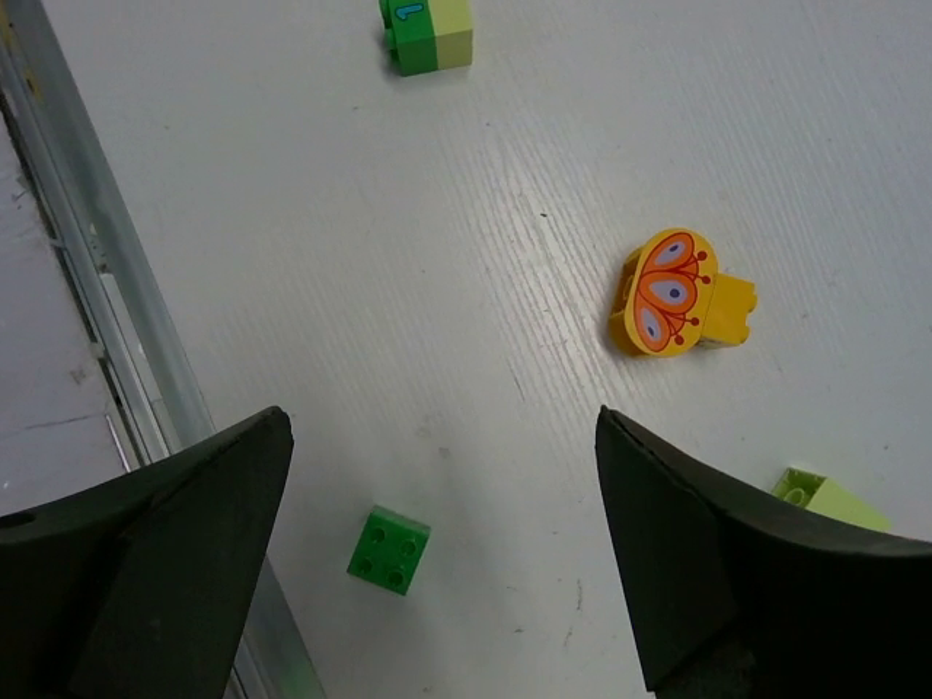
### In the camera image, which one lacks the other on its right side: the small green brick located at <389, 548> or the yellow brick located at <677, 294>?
The yellow brick.

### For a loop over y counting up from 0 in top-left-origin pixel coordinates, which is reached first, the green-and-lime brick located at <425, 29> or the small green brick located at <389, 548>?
The green-and-lime brick.

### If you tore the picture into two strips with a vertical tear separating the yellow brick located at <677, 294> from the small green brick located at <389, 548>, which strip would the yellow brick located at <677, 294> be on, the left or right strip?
Right.

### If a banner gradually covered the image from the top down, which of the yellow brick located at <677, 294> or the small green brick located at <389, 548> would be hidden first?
The yellow brick.

